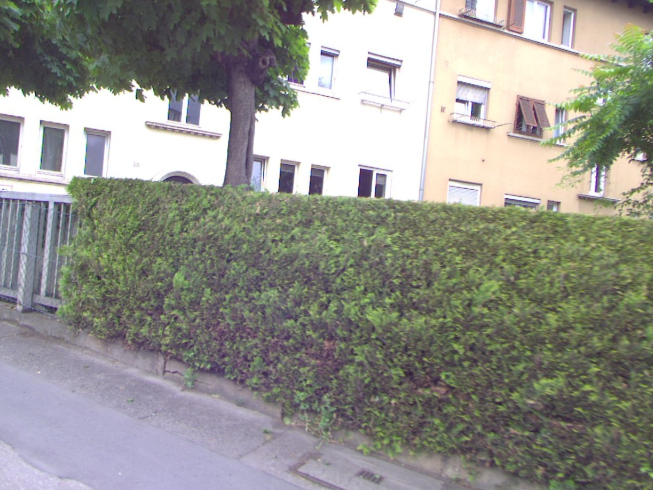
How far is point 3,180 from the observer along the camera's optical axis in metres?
10.2

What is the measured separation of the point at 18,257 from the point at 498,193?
45.3ft

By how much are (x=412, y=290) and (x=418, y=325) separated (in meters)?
0.20

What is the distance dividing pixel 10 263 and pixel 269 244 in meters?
3.66

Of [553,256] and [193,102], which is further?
[193,102]

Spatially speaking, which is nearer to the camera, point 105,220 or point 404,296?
point 404,296

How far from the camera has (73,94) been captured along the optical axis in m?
6.76

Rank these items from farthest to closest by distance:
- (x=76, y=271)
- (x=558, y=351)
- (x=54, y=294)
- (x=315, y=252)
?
(x=54, y=294) → (x=76, y=271) → (x=315, y=252) → (x=558, y=351)

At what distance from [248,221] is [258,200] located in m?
0.22

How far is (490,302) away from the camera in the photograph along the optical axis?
3067 millimetres

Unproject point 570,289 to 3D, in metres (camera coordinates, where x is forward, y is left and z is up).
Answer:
(2.89, -1.28, -0.23)

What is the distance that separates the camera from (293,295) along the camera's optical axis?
361cm

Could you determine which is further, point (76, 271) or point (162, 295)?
point (76, 271)

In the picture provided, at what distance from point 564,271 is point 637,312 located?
38cm

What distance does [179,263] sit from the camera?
4.13m

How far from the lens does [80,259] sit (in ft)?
15.2

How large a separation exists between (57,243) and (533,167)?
48.9ft

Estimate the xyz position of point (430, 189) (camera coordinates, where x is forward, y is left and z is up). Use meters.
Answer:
(15.24, -2.93, 1.52)

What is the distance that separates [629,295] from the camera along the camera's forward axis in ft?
9.14

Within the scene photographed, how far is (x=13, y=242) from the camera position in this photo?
556 centimetres

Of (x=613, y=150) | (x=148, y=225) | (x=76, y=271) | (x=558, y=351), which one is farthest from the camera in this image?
(x=613, y=150)

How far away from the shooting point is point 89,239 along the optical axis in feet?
15.1

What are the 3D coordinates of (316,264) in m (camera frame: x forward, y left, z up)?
(3.55, 0.07, -0.12)
